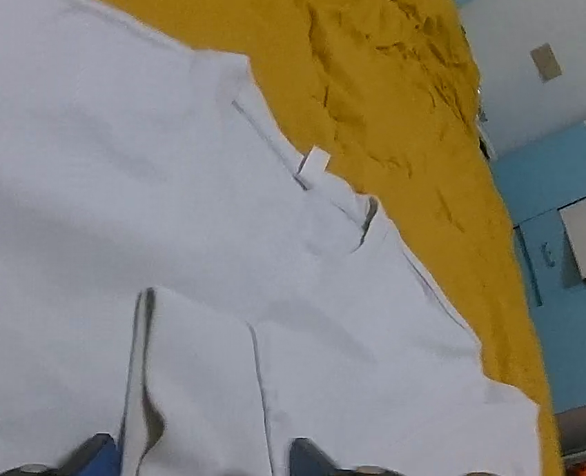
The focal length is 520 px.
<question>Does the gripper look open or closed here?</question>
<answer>The gripper looks open, with a gap between its dark fingertips at the bottom edge.</answer>
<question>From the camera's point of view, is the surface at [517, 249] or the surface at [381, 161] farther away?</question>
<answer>The surface at [517, 249], it's more distant.</answer>
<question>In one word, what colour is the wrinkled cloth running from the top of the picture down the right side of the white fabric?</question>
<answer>Yellow</answer>
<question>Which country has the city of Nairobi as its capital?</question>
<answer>Nairobi is the capital of Kenya.</answer>
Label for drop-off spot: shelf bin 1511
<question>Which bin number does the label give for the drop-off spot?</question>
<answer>Bin 1511</answer>
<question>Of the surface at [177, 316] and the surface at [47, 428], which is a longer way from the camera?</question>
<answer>The surface at [177, 316] is the farther one.</answer>
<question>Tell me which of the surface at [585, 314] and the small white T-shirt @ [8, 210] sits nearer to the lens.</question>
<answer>The small white T-shirt @ [8, 210], by the look of it.</answer>
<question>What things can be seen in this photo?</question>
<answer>White garment, mustard-yellow cloth, blue surface, pale wall, dark gripper tips</answer>
